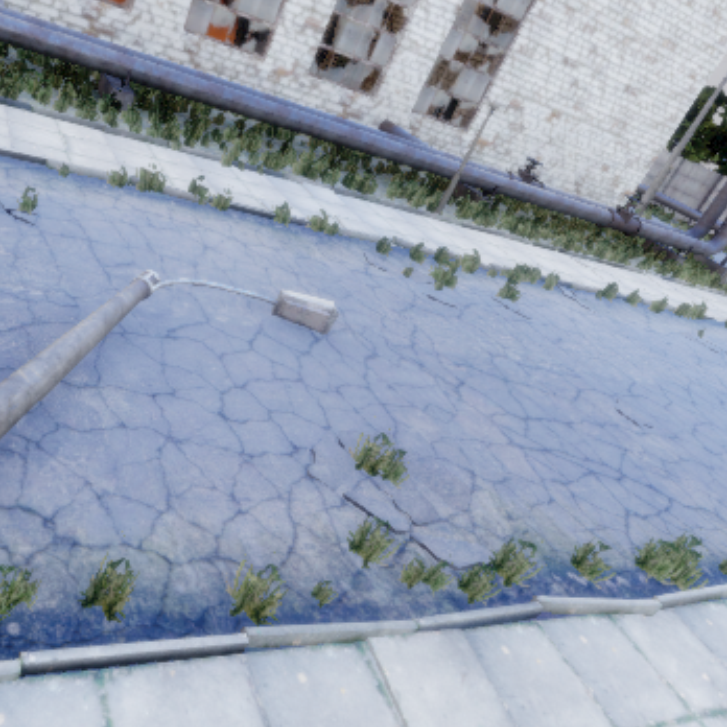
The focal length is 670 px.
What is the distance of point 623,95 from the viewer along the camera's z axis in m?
28.8

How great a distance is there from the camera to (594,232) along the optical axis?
26.9 m

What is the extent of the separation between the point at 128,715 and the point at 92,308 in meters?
4.75

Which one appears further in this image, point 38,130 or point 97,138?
point 97,138

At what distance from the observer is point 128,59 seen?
1469cm

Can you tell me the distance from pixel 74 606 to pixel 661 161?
54095mm

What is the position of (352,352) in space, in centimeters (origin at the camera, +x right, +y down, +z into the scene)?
(-22, -18, 952)

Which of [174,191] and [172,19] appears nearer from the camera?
[174,191]

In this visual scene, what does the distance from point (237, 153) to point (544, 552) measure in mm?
11671

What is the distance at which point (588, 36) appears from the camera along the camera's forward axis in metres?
26.2

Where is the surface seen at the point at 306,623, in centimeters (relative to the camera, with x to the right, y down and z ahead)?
(-47, 194, 518)

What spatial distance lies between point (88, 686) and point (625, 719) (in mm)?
4318

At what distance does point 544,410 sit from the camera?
425 inches

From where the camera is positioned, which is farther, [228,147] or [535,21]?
[535,21]

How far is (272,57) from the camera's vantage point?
20.7 meters

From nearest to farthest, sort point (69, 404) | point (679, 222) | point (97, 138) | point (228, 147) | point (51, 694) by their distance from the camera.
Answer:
point (51, 694), point (69, 404), point (97, 138), point (228, 147), point (679, 222)

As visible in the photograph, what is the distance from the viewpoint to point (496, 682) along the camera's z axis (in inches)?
223

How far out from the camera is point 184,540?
17.2ft

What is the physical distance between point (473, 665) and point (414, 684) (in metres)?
0.64

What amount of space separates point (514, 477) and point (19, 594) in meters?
6.04

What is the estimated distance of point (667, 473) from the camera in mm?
10799

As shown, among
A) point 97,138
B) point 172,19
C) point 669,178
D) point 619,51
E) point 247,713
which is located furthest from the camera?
point 669,178

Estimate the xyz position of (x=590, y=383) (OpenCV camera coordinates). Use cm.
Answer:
(385, 30, 1277)
